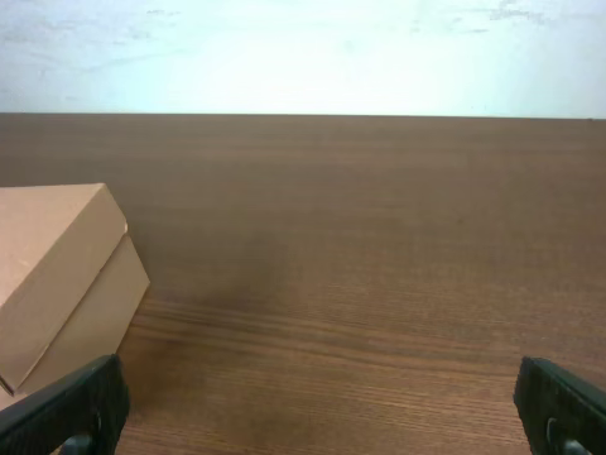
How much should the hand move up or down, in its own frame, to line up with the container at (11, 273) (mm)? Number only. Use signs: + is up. -42
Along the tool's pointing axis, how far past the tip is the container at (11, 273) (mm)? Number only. 114
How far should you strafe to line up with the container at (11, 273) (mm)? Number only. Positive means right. -168
